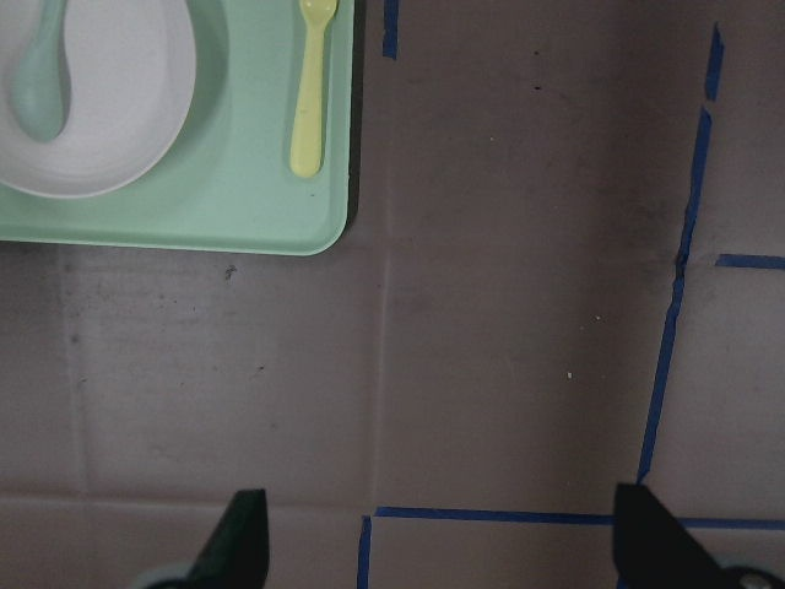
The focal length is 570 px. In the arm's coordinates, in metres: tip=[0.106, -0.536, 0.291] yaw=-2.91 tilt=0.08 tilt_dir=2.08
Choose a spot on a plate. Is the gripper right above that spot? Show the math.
Plate: pixel (129, 49)
Spot straight below the gripper: (405, 304)
Error right in the picture ≈ -0.190 m
Error up in the picture ≈ 0.190 m
Picture right, in the arm's axes = (cos(yaw), sin(yaw)) = (cos(-2.91), sin(-2.91)) = (-0.973, -0.230)
Picture up, in the arm's axes = (-sin(yaw), cos(yaw)) = (0.230, -0.973)
Move = error right × picture right + error up × picture up = -0.190 × (-0.973, -0.230) + 0.190 × (0.230, -0.973) = (0.229, -0.141) m
New position = tip + move = (0.106, -0.536) + (0.229, -0.141) = (0.335, -0.677) m
Length of the move = √(0.229² + (-0.141)²) = 0.269 m
Lined up (within 0.02 m)? 0.269 ≥ 0.02, so no
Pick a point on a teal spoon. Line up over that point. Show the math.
Teal spoon: pixel (39, 86)
Spot straight below the gripper: (405, 304)
Error right in the picture ≈ -0.256 m
Error up in the picture ≈ 0.166 m
Picture right, in the arm's axes = (cos(yaw), sin(yaw)) = (cos(-2.91), sin(-2.91)) = (-0.973, -0.230)
Picture up, in the arm's axes = (-sin(yaw), cos(yaw)) = (0.230, -0.973)
Move = error right × picture right + error up × picture up = -0.256 × (-0.973, -0.230) + 0.166 × (0.230, -0.973) = (0.287, -0.103) m
New position = tip + move = (0.106, -0.536) + (0.287, -0.103) = (0.393, -0.639) m
Length of the move = √(0.287² + (-0.103)²) = 0.305 m
Lined up before the move (within 0.02 m)? 0.305 ≥ 0.02, so no
